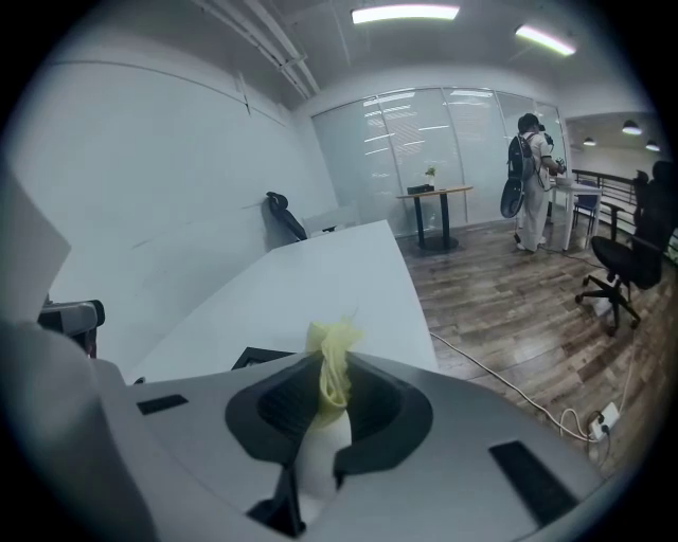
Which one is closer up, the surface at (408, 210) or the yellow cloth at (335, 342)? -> the yellow cloth at (335, 342)
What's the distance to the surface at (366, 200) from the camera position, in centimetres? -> 236.4 centimetres
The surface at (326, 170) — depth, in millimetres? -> 2230 millimetres
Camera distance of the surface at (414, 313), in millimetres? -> 177 millimetres
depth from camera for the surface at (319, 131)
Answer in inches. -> 77.8 inches
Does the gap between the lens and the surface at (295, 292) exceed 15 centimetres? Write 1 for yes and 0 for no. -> 1
